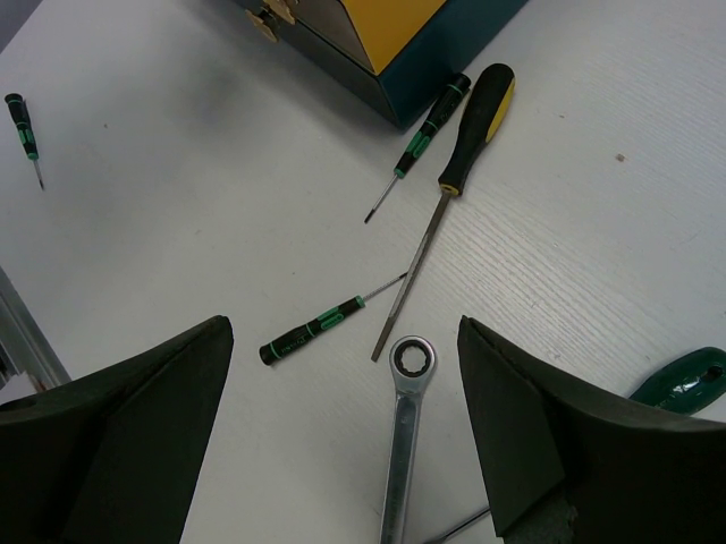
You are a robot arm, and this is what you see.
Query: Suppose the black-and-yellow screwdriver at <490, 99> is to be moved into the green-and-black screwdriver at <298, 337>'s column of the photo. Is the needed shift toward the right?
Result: No
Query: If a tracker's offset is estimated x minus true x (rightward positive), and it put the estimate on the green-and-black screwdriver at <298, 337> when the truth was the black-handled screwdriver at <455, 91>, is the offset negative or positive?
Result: Negative
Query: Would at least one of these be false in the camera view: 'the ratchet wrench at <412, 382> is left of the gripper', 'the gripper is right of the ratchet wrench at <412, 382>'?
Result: Yes
